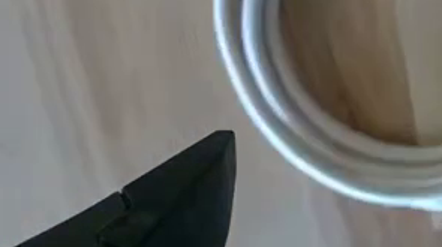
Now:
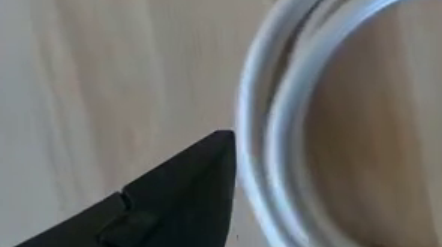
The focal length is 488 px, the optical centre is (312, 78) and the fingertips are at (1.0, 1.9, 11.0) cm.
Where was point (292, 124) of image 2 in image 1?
out of view
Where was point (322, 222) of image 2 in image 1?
[298, 97]
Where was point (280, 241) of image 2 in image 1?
[256, 111]
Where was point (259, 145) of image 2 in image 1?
[236, 20]
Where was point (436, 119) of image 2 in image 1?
out of view
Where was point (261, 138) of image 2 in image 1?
[237, 13]
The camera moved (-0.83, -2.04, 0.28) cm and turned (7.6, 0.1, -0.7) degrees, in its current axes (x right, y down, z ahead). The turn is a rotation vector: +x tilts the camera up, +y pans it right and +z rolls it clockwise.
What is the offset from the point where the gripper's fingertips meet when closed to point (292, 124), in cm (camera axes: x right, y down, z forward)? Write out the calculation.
Match in image 1: out of view, so can't triangulate
Depth by eye ≈ 16.1 cm
Right of the camera = (x - centre x) × depth / focal length = (292 - 312) × 16.1 / 488 = -0.7 cm
Down from the camera = (y - centre y) × depth / focal length = (124 - 78) × 16.1 / 488 = 1.5 cm
Offset = (right, down, depth) - fingertips = (-0.7, 1.5, 16.1) - (1.0, 1.9, 11.0) = (-1.7, -0.4, 5.1) cm
Between the fingers? no
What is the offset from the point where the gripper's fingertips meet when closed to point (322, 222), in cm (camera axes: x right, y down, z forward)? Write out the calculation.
Match in image 1: (298, 97)
Lens distortion: small
Without the rotation = (298, 97) rotated by (-7.6, -0.1, 0.7) degrees = (296, 162)
Parallax in y = 162 - 222 = -60 px
Pixels from centre = 162 - 78 = 84 px
Depth = (focal length × move down - pixels from centre × move ahead) / parallax = (488 × (-2.04) - 84 × 0.28) / (-60) = (-995.52 - 23.52) / (-60) = -1019.04 / (-60) = 17.0 cm
Right of the camera = (x - centre x) × depth / focal length = (322 - 312) × 17.0 / 488 = 0.3 cm
Down from the camera = (y - centre y) × depth / focal length = (222 - 78) × 17.0 / 488 = 5.0 cm
Offset = (right, down, depth) - fingertips = (0.3, 5.0, 17.0) - (1.0, 1.9, 11.0) = (-0.7, 3.1, 6.0) cm
Between the fingers? no
